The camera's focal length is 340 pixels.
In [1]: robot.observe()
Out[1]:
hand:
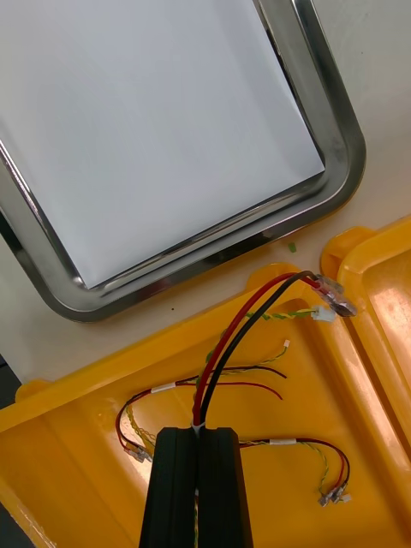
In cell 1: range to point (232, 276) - 278 mm.
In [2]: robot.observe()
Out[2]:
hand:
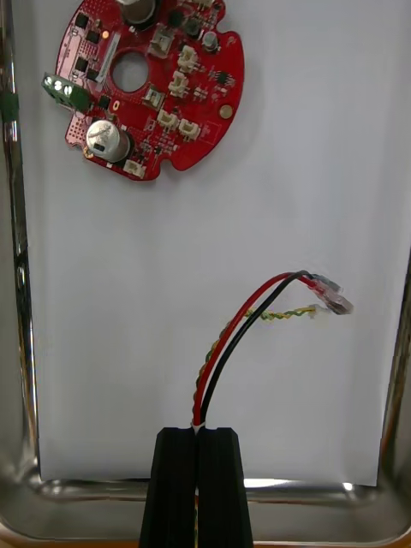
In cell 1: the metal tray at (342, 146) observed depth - 218 mm.
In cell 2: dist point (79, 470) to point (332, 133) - 246 mm.
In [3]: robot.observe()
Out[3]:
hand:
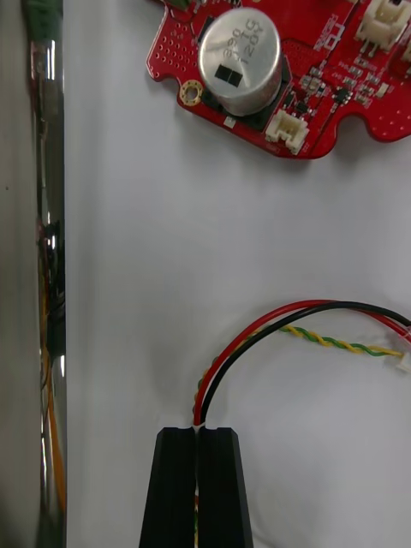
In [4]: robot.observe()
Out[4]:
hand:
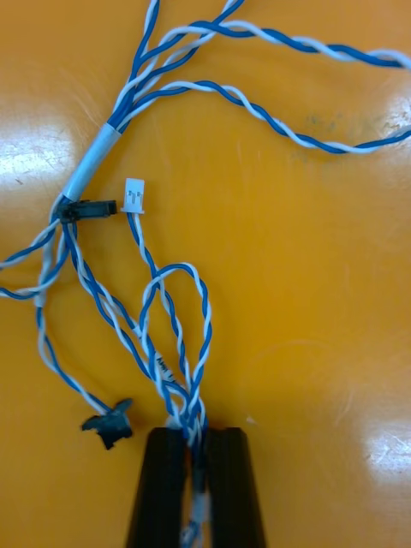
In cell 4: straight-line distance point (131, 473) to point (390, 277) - 99 mm.
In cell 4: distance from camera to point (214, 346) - 96 mm.
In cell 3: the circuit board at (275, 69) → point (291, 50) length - 18 mm.
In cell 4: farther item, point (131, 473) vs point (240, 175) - Point (131, 473).
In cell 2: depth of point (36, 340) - 191 mm.
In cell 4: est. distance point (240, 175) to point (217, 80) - 23 mm.
